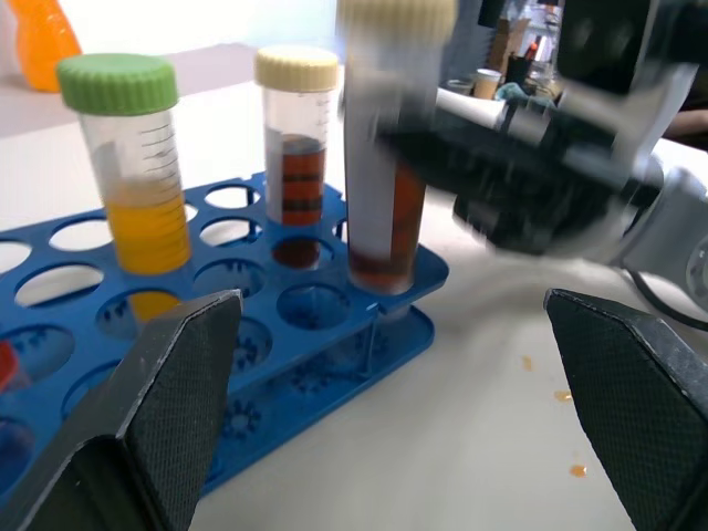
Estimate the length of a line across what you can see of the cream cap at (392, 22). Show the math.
Actual span ≈ 3.5 cm
Edges: (337, 22), (454, 22)
Span in pixels = 454 - 337 = 117 px
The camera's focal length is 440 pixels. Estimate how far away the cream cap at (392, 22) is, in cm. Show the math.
Distance from the camera = focal length × actual span / span in pixels = 440 × 3.5 / 117 = 13.2 cm
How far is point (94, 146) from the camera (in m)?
0.14
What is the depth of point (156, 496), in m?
0.06
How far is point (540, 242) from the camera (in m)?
0.18
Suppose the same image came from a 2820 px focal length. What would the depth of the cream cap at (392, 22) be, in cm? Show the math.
Distance from the camera = focal length × actual span / span in pixels = 2820 × 3.5 / 117 = 84.4 cm
